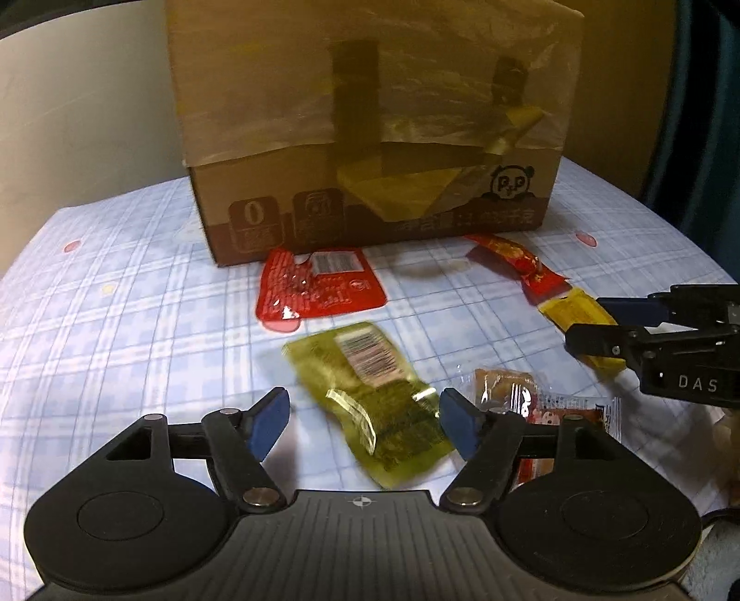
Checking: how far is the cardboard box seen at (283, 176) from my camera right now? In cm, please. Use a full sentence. The distance between the lens and the cardboard box seen at (283, 176) is 20.6 cm.
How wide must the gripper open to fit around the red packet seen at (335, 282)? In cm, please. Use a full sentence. The width across the red packet seen at (335, 282) works out to 7.5 cm.
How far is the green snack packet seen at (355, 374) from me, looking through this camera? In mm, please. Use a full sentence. The camera is separated from the green snack packet seen at (355, 374) by 164 mm.
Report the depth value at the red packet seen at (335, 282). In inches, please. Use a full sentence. The estimated depth of the red packet seen at (335, 282) from the camera is 8.8 in.
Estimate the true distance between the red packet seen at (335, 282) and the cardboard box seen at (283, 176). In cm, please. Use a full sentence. Taking depth into account, the red packet seen at (335, 282) and the cardboard box seen at (283, 176) are 7.7 cm apart.
